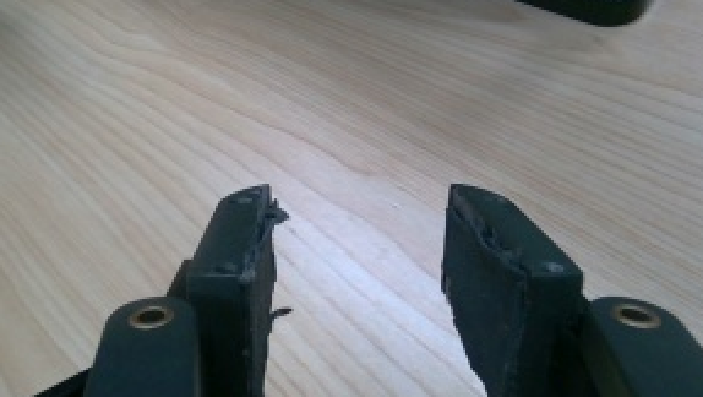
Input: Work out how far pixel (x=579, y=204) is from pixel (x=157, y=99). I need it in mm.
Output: 180 mm
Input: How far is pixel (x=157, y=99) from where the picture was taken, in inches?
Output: 9.4 in
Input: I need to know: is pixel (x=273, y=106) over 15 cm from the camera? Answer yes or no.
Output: yes
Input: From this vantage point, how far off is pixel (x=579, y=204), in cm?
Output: 17.4 cm
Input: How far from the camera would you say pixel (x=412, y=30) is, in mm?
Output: 231 mm
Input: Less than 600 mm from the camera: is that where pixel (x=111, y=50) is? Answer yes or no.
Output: yes
